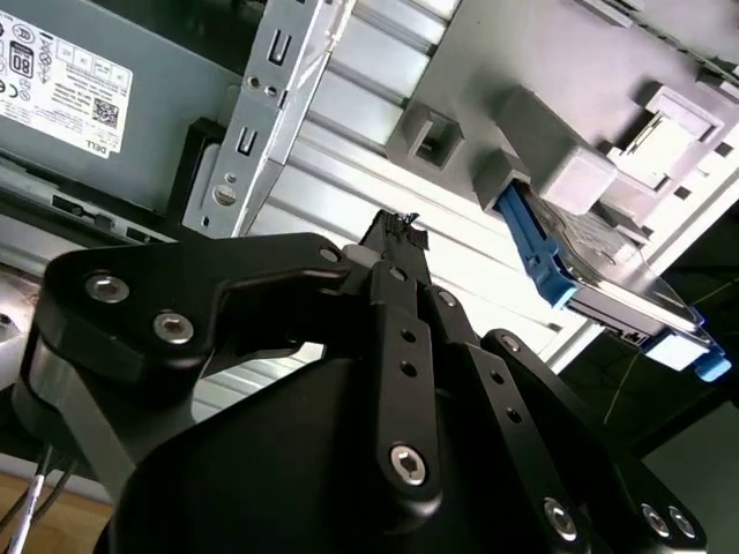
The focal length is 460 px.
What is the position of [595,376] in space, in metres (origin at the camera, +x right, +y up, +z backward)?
(0.760, -0.342, -1.515)

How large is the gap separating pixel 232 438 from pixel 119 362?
0.020 meters

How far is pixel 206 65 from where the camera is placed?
0.585 ft

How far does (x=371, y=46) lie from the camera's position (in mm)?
312

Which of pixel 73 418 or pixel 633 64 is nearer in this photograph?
pixel 73 418

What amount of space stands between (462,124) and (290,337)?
0.273 m

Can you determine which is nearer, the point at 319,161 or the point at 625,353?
the point at 319,161

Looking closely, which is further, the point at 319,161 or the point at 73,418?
the point at 319,161

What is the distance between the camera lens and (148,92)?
0.185 metres

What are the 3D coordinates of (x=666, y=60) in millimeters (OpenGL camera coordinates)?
(200, 143, -301)

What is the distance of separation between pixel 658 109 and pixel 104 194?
346 millimetres

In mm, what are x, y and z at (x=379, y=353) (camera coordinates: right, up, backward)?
(2, -15, -84)

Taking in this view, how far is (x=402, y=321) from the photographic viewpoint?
3.84 inches

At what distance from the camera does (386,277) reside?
0.115 meters

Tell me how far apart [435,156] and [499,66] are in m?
0.074

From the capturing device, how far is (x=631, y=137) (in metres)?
0.330

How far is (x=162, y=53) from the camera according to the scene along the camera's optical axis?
0.579 feet

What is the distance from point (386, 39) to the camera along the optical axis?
30.9cm

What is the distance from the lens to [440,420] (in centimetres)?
8.6

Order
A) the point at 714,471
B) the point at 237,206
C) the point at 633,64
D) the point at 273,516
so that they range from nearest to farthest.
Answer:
1. the point at 273,516
2. the point at 237,206
3. the point at 633,64
4. the point at 714,471

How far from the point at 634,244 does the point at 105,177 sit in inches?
12.88

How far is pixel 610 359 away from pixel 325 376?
1.613 meters

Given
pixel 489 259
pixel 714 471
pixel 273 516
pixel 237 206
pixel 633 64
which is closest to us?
pixel 273 516
